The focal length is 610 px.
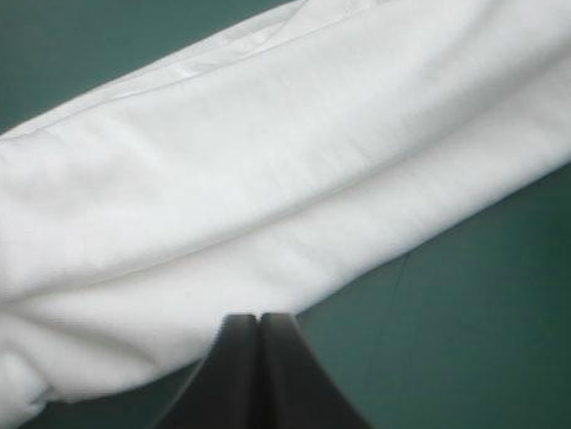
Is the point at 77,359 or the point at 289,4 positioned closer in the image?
the point at 77,359

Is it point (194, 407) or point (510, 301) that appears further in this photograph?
point (510, 301)

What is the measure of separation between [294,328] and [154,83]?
188mm

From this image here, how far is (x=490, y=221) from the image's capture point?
29.0cm

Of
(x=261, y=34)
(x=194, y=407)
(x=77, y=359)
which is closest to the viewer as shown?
(x=194, y=407)

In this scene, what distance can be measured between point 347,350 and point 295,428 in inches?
7.47

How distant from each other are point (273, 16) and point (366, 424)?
0.825 ft

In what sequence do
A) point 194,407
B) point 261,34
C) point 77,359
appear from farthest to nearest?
point 261,34, point 77,359, point 194,407

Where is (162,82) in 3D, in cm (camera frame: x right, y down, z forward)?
(-5.5, -5.9, 27.1)

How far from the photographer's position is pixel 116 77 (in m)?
0.28

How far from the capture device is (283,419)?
0.266 feet

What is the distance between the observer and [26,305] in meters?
0.22

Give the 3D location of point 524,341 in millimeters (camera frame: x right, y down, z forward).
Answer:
(104, 55, 277)

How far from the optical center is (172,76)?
0.898ft

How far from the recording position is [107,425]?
244 millimetres

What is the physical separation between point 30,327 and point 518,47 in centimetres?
22.8

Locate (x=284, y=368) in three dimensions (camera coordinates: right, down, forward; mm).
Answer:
(0, 23, 94)

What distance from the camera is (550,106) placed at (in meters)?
0.29

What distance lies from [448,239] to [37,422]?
0.19m

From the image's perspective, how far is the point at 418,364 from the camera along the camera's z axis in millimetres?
267

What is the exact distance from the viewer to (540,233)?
0.29 m

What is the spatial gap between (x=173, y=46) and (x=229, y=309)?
0.434ft
